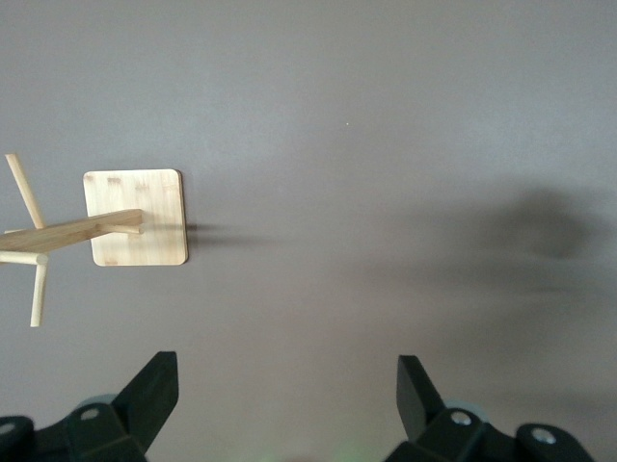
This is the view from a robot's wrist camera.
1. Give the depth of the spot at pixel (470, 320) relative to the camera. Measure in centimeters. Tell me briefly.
Its depth is about 64.4 cm.
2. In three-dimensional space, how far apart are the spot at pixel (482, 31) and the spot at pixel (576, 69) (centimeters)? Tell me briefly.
About 15.9 cm apart.
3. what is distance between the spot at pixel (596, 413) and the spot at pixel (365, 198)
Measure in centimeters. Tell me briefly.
About 57.2 cm apart.
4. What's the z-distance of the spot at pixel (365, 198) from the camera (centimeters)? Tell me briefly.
It's roughly 61.2 cm from the lens.
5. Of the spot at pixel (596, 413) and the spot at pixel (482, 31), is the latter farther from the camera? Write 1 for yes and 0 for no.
0
